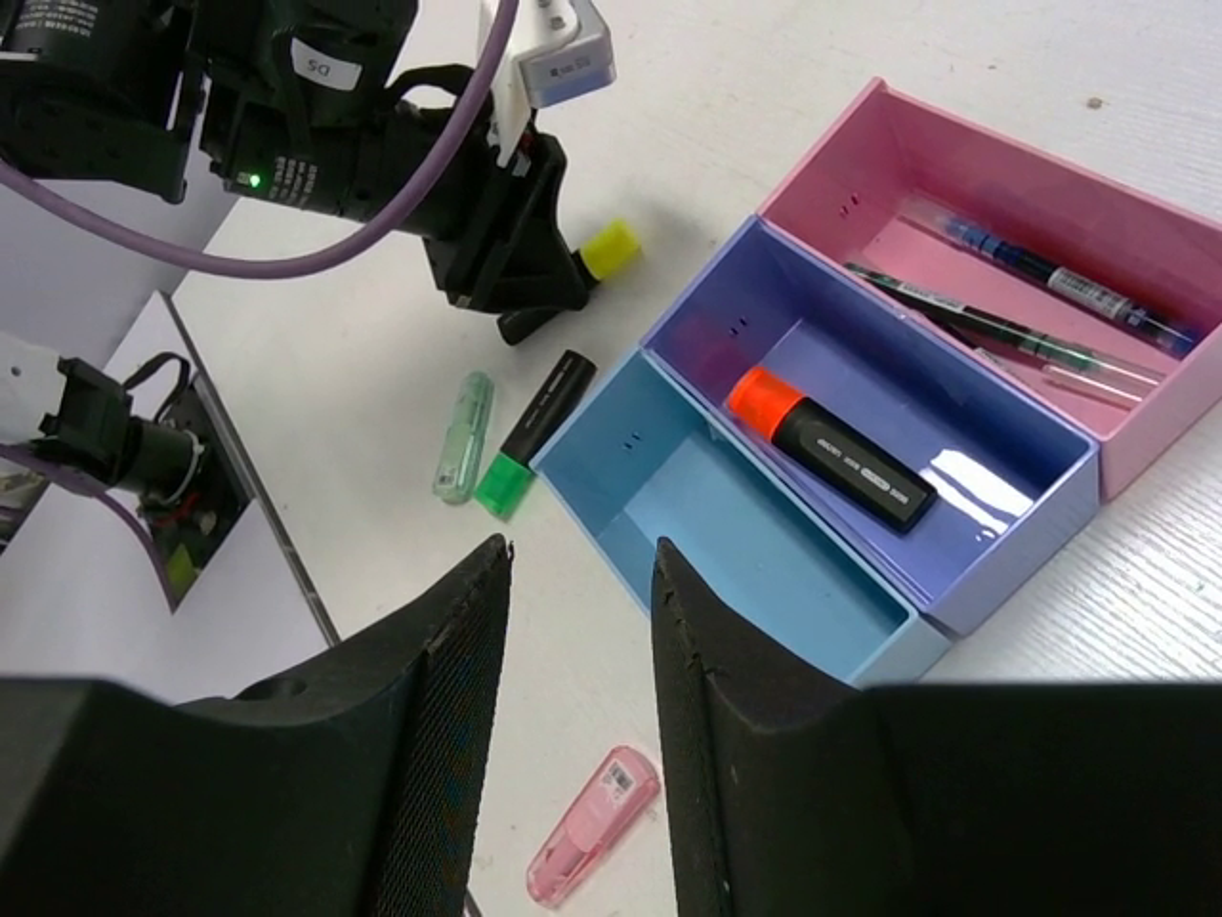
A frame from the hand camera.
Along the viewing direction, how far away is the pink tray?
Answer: 33 cm
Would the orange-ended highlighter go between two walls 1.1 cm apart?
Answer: No
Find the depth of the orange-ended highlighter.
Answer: 35 cm
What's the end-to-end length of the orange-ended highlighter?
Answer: 10 cm
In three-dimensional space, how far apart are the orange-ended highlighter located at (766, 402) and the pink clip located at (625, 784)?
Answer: 19 cm
